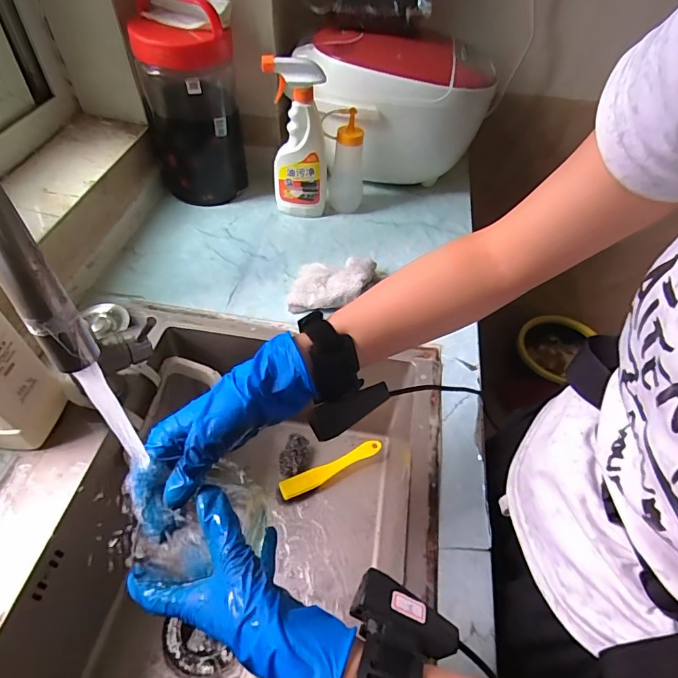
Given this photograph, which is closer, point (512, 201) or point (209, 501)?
point (209, 501)

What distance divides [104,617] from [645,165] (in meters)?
0.706

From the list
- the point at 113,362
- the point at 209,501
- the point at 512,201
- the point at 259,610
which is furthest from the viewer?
the point at 512,201

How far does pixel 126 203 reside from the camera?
0.773 metres

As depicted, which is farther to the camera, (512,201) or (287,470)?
(512,201)

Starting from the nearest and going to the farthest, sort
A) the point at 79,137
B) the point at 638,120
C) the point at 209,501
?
the point at 638,120 < the point at 209,501 < the point at 79,137

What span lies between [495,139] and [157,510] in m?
1.076

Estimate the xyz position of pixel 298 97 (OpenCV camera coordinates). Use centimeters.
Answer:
(-6.1, -36.7, 68.5)

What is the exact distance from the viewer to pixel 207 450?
32.0 centimetres

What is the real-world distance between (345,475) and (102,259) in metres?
0.512

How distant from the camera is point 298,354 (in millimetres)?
344

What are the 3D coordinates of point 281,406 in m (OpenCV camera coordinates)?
(-0.044, 0.052, 0.349)

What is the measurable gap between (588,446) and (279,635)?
0.263 meters

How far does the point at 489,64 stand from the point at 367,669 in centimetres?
94.7

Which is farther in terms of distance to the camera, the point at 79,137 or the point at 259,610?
the point at 79,137

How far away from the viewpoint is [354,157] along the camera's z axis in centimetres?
83.9

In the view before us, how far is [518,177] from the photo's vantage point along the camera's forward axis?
1.200 metres

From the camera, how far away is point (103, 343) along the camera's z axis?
0.521 meters

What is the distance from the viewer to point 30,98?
0.733 m

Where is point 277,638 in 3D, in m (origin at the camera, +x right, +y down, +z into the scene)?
(-0.035, 0.173, 0.261)

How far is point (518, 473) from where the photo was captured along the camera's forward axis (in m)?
0.419

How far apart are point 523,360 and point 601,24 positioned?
0.827 metres

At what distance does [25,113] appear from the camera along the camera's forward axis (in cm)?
74.2
